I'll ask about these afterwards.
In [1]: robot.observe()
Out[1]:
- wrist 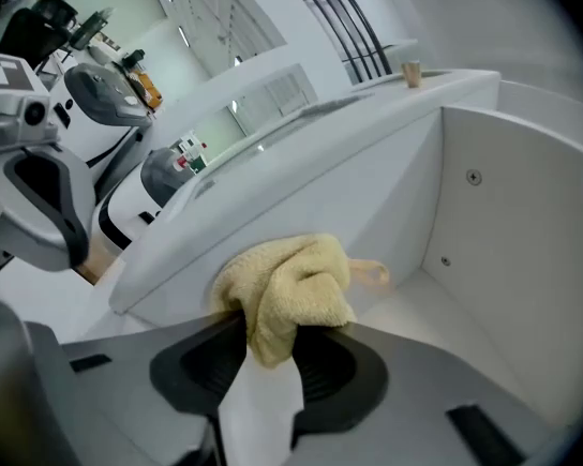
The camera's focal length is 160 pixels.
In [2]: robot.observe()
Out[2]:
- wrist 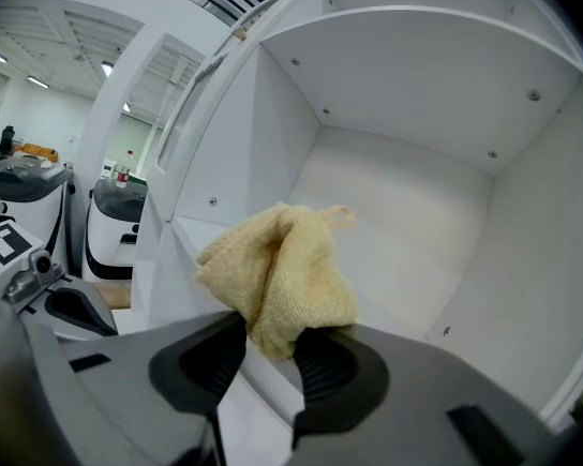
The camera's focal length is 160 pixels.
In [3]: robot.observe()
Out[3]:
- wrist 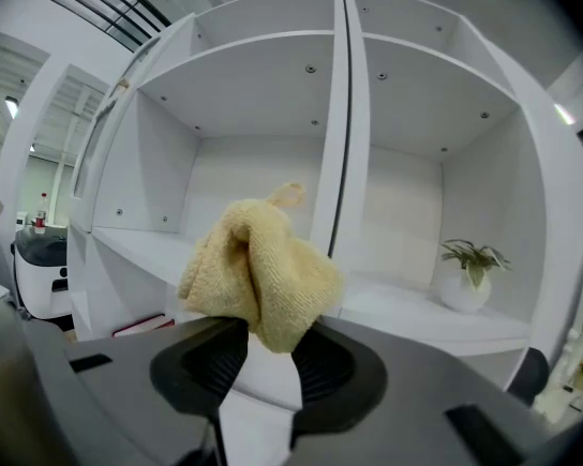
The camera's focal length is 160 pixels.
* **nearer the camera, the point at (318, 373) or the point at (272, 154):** point at (318, 373)
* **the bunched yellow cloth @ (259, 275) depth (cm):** 7.6
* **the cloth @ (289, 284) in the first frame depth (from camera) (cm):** 7.5
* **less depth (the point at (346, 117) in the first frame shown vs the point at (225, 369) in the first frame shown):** point at (225, 369) in the first frame shown
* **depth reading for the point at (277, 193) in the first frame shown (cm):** 8.0
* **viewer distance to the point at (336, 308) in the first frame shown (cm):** 7.0
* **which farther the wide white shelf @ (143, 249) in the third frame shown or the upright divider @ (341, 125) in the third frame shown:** wide white shelf
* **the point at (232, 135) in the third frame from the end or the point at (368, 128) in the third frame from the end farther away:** point at (232, 135) in the third frame from the end
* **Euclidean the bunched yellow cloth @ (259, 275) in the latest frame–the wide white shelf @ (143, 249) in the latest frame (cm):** 19.5
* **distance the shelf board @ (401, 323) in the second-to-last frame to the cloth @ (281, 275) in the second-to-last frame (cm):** 28.7
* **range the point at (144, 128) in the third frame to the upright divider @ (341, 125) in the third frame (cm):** 40.5
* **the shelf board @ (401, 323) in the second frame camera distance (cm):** 23.6
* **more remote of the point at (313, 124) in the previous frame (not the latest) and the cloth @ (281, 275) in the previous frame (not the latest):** point at (313, 124) in the previous frame (not the latest)
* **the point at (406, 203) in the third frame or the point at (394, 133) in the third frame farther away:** point at (406, 203) in the third frame
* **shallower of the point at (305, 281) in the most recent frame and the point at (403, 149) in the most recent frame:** point at (305, 281) in the most recent frame
